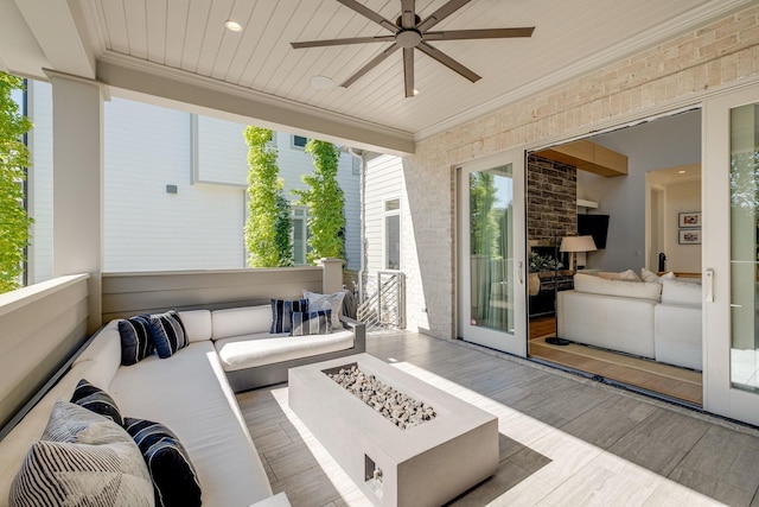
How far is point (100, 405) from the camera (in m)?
1.463
